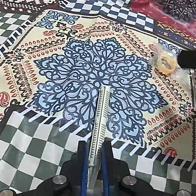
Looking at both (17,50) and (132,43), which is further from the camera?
(132,43)

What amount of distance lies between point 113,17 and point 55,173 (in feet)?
0.745

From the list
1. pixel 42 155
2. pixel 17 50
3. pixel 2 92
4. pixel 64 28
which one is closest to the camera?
pixel 42 155

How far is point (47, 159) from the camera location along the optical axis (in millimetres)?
120

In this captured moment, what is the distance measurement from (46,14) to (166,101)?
0.208 metres

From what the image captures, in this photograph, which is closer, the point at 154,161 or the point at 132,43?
the point at 154,161

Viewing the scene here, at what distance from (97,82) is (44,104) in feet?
0.183

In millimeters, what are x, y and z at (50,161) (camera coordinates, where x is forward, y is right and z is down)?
(120, -35, 47)

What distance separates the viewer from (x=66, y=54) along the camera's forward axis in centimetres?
18.7

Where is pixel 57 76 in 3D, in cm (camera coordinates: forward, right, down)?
(16.7, -4.0, -2.2)

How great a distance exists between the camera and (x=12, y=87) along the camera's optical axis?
152 millimetres

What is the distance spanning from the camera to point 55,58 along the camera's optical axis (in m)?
0.181

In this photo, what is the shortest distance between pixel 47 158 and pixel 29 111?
4.5 cm

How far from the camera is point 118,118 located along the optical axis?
0.499 feet

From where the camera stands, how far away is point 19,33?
19.9 centimetres

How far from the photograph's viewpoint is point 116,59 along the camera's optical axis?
0.634 feet

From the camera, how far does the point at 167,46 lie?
230 millimetres
